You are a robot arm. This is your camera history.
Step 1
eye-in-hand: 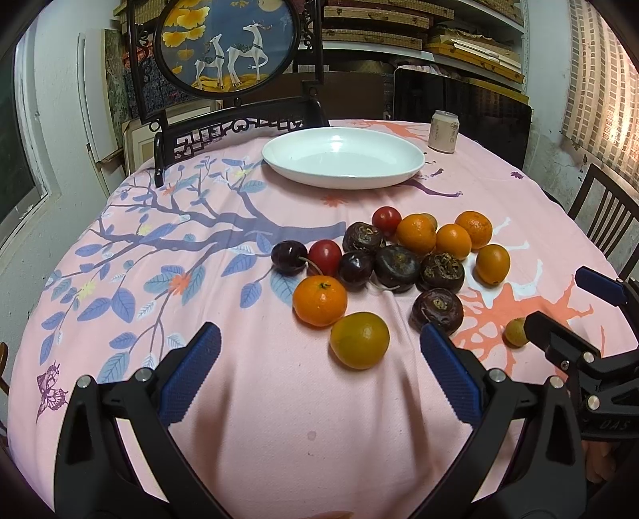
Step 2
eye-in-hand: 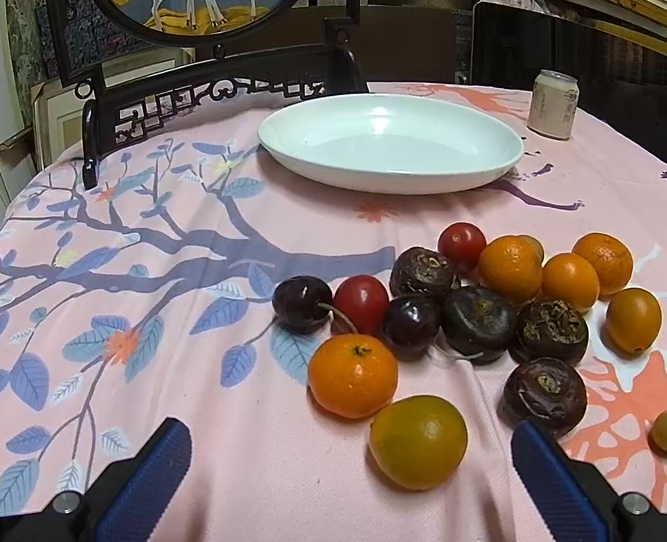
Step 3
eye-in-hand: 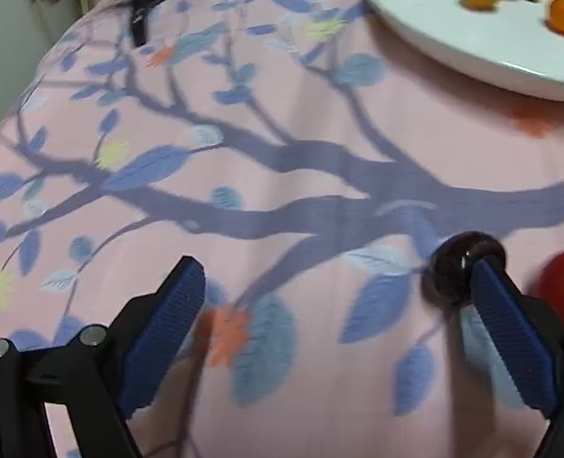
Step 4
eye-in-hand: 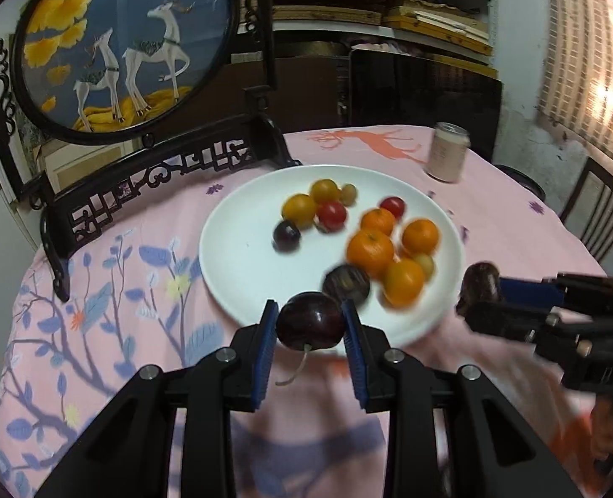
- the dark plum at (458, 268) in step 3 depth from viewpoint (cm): 11.8
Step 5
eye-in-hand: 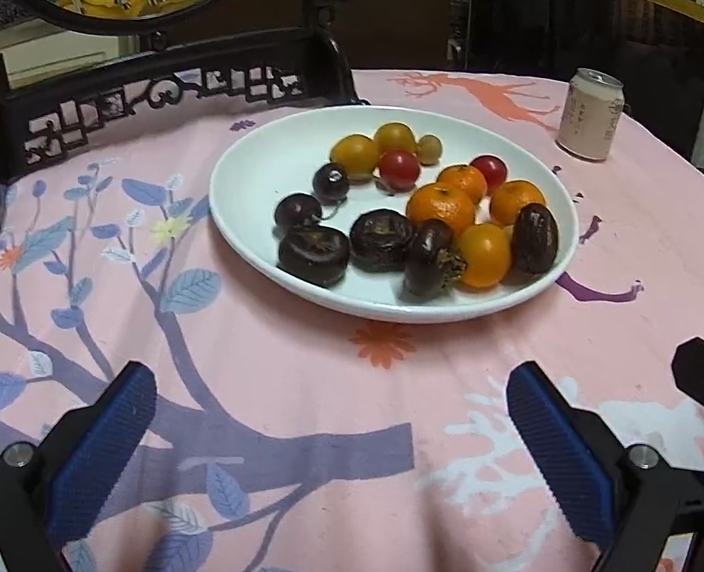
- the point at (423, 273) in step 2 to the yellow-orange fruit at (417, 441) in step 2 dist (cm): 10.4
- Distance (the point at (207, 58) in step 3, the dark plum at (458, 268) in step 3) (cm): 22.8
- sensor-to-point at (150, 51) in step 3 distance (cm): 28.2
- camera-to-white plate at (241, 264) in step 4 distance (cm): 24.2
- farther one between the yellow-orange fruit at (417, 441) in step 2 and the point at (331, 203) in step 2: point at (331, 203) in step 2
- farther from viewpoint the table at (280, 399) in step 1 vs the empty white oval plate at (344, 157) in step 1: empty white oval plate
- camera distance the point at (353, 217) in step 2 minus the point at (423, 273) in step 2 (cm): 8.1
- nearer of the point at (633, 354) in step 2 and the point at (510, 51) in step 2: point at (633, 354) in step 2
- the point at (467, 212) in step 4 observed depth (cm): 31.1
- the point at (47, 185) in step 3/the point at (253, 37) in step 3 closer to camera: point at (47, 185) in step 3
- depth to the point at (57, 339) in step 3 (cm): 15.1
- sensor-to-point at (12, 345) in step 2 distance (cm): 19.8
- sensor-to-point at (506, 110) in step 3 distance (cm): 18.2
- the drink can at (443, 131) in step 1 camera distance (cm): 42.8
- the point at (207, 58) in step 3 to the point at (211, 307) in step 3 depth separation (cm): 10.4
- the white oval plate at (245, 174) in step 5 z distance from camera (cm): 30.6
